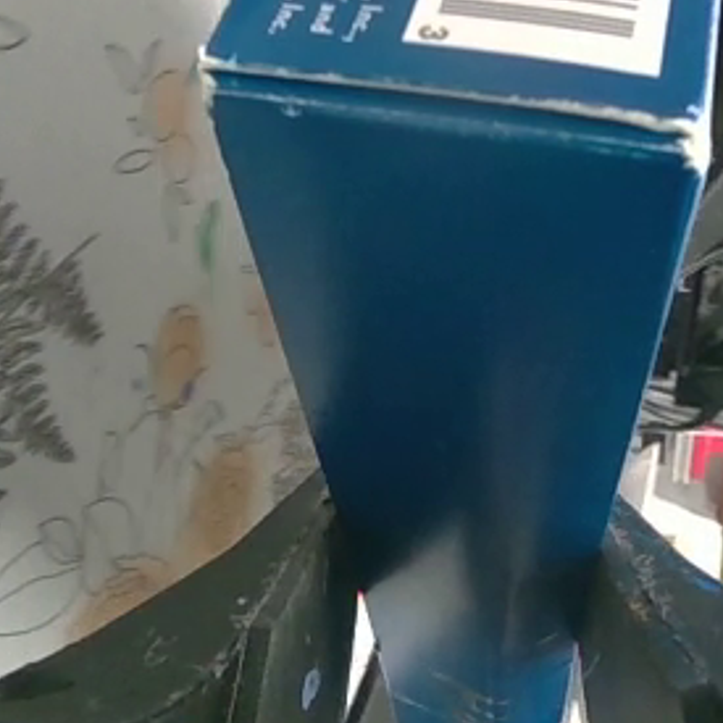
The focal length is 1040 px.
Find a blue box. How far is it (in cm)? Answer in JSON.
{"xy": [461, 53], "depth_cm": 6.8}
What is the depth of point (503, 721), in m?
0.166
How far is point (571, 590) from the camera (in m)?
0.126
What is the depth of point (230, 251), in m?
0.200
